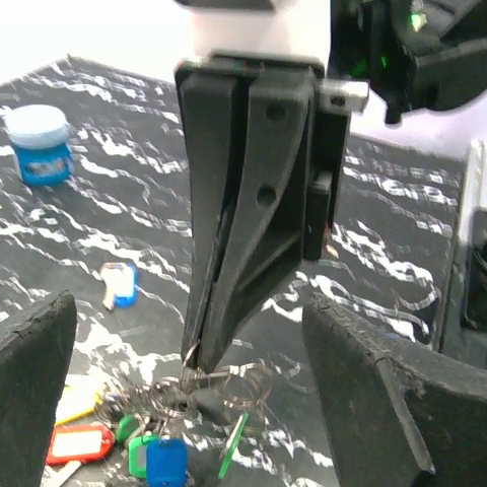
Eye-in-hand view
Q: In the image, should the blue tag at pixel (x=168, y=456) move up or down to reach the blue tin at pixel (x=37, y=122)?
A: up
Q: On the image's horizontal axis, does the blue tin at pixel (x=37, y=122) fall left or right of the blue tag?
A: left
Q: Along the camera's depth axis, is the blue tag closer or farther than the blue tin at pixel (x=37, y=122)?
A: closer
